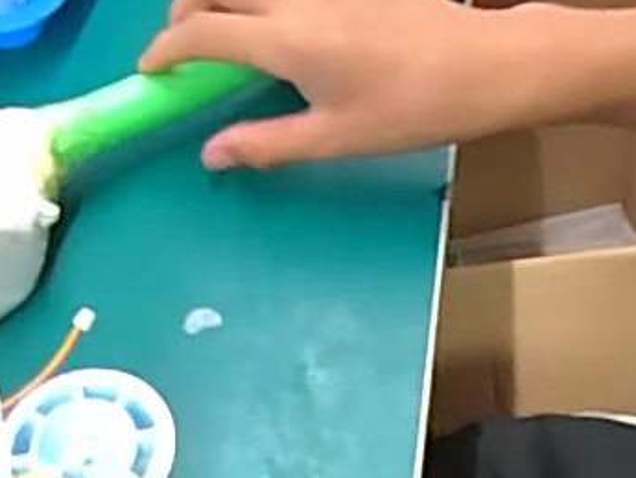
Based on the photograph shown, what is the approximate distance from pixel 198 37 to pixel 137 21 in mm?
201

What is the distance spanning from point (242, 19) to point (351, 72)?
0.182ft

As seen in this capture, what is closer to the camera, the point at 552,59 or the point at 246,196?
the point at 552,59

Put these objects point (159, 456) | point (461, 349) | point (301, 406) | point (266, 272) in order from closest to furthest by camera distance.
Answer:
point (159, 456) < point (301, 406) < point (266, 272) < point (461, 349)

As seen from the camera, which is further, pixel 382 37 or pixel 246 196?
pixel 246 196

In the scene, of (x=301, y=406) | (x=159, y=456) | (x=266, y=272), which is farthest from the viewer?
(x=266, y=272)

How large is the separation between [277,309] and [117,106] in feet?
0.38

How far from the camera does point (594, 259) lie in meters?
0.83

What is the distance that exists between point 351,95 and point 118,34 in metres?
0.24

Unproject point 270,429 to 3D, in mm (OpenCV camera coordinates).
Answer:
(-18, 69, 389)

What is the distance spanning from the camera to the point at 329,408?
1.291ft

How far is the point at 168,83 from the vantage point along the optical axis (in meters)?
0.46

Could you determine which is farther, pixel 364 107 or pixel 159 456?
pixel 364 107

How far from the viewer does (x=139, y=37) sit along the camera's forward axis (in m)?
0.61

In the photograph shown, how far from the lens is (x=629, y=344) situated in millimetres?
823

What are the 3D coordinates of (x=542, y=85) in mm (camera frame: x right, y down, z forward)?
(88, -60, 412)

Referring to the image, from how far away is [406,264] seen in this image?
0.44 m

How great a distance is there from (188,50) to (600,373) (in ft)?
1.64

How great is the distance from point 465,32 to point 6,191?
0.19 meters

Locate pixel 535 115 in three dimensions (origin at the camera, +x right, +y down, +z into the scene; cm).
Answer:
(8.6, -4.9, 41.8)

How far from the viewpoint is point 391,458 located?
37.8 centimetres

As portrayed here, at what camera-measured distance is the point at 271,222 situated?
0.47 meters

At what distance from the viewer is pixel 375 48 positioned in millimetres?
406
